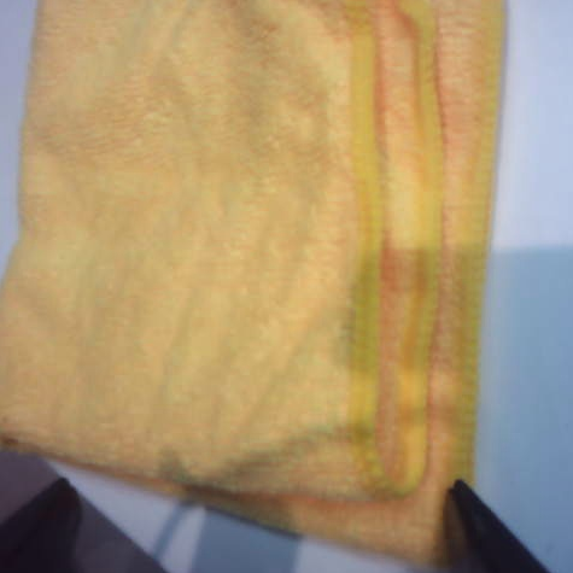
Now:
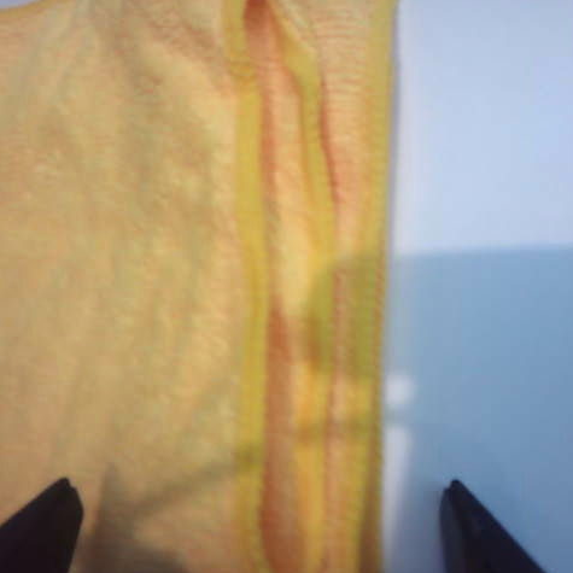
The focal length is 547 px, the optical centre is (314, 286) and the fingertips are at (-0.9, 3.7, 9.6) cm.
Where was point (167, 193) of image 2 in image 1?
[279, 135]
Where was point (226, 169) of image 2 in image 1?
[341, 109]
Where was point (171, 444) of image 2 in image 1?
[283, 362]
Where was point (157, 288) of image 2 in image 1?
[267, 224]
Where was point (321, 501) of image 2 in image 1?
[423, 419]
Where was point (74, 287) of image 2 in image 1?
[184, 225]
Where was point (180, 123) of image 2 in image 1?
[295, 67]
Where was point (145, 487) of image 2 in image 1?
[259, 399]
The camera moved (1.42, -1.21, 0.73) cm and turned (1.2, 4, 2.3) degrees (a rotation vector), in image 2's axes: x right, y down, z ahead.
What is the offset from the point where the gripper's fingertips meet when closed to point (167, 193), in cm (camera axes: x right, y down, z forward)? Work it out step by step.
Same point in image 1: (279, 135)
Lens distortion: small
Without the rotation = (279, 135) rotated by (-1.2, -4, -2.3) degrees = (235, 149)
Parallax in x = 235 − 167 = 68 px
Pixels from centre = 235 − 314 = -79 px
Depth = (focal length × move right − pixels from centre × move ahead) / parallax = (547 × 1.42 − (-79) × 0.73) / 68 = (776.74 − (-57.67)) / 68 = 834.41 / 68 = 12.3 cm
Right of the camera = (x − centre x) × depth / focal length = (167 − 314) × 12.3 / 547 = -3.3 cm
Down from the camera = (y − centre y) × depth / focal length = (193 − 286) × 12.3 / 547 = -2.1 cm
From the fingertips = (right, down, depth) − fingertips = (-3.3, -2.1, 12.3) − (-0.9, 3.7, 9.6) = (-2.4, -5.8, 2.7) cm
If I closed now, would that point be between the fingertips? no
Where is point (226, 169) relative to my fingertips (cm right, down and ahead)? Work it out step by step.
Same point in image 1: (341, 109)
Lens distortion: small
Without the rotation = (341, 109) rotated by (-1.2, -4, -2.3) degrees = (296, 121)
Parallax in x = 296 − 226 = 70 px
Pixels from centre = 296 − 314 = -18 px
Depth = (focal length × move right − pixels from centre × move ahead) / parallax = (547 × 1.42 − (-18) × 0.73) / 70 = (776.74 − (-13.14)) / 70 = 789.88 / 70 = 11.3 cm
Right of the camera = (x − centre x) × depth / focal length = (226 − 314) × 11.3 / 547 = -1.8 cm
Down from the camera = (y − centre y) × depth / focal length = (169 − 286) × 11.3 / 547 = -2.4 cm
From the fingertips = (right, down, depth) − fingertips = (-1.8, -2.4, 11.3) − (-0.9, 3.7, 9.6) = (-0.9, -6.1, 1.7) cm
If I closed now, would that point be between the fingertips? no
